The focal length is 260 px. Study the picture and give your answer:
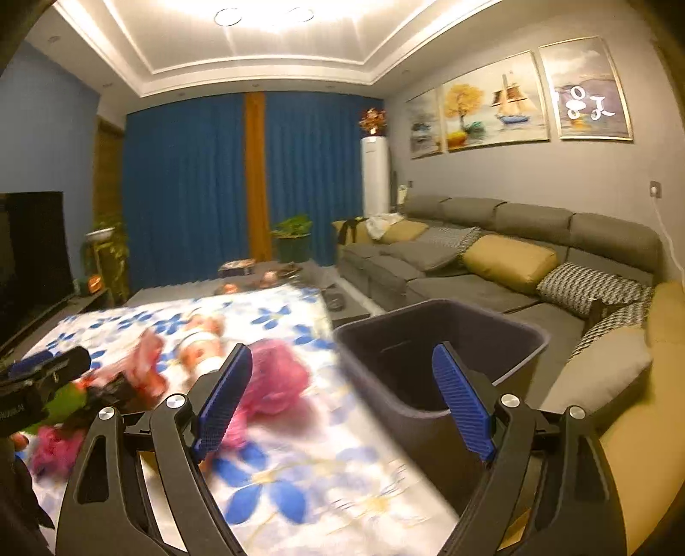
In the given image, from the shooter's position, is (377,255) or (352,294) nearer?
(377,255)

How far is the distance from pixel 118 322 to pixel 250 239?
2.85 metres

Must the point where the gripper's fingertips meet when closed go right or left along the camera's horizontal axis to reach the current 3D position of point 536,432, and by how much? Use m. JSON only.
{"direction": "right", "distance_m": 0.058}

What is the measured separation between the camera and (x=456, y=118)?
6.839 ft

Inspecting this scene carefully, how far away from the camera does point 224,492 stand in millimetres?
165

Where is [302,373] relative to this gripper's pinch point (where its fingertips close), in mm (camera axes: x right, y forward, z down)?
(-41, 135, 61)

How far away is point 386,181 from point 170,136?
293.3cm

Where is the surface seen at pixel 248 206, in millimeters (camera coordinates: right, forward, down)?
(-1150, 3105, -920)

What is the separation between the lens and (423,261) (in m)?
1.80

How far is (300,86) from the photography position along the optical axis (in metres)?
2.75

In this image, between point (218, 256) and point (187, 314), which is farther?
point (218, 256)

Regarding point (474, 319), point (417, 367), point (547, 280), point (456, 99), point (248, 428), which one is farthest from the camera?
point (456, 99)

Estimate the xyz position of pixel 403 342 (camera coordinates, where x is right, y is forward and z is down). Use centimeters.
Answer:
(10.8, 43.6, 10.7)

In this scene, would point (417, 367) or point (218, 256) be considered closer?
point (417, 367)

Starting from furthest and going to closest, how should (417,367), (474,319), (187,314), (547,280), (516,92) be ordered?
(516,92) > (547,280) > (187,314) > (417,367) > (474,319)

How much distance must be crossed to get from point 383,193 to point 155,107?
3388 mm

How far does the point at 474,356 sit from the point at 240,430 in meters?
0.36

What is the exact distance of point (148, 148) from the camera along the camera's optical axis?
2.42 m

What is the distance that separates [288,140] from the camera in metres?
3.04

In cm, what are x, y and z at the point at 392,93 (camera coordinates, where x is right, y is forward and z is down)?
(73.7, 301.0, -262.5)

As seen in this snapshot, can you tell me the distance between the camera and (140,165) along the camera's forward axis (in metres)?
2.43

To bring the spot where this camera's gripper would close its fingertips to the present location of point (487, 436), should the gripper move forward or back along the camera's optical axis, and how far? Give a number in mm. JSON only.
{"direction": "back", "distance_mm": 71}

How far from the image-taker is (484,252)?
62.07 inches

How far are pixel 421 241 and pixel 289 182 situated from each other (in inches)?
76.06

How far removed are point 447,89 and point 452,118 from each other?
1.153 ft

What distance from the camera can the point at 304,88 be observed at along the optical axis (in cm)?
282.7

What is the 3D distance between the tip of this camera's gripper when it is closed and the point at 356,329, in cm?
27.7
